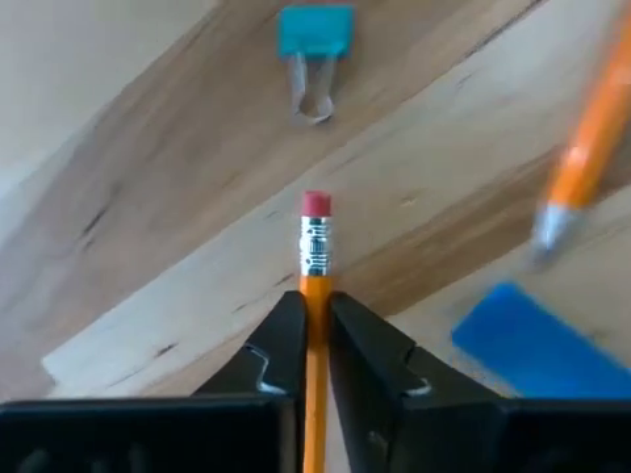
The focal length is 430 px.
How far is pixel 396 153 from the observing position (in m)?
0.111

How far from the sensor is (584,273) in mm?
115

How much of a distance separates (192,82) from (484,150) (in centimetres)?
7.7

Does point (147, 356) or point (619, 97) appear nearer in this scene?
point (619, 97)

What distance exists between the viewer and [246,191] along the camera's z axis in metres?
0.115

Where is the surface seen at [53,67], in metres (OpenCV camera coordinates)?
(-0.071, -0.046, 0.111)

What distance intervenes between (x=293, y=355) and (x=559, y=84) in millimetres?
90

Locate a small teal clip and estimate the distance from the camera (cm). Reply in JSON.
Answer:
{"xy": [314, 36], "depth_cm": 10.3}

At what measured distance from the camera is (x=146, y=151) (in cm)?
11.5

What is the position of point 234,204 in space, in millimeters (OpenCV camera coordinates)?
(-22, -9, 116)

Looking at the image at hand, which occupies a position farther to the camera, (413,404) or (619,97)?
(619,97)

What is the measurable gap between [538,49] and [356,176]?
5.1 cm

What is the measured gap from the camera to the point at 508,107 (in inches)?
4.19

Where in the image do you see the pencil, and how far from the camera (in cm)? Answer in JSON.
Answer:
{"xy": [314, 263], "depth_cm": 10.8}

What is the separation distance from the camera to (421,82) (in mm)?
106

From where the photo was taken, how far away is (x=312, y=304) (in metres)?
0.101

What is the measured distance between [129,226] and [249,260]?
3.6 cm

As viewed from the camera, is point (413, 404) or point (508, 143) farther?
point (508, 143)

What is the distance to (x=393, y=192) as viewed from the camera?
113 mm
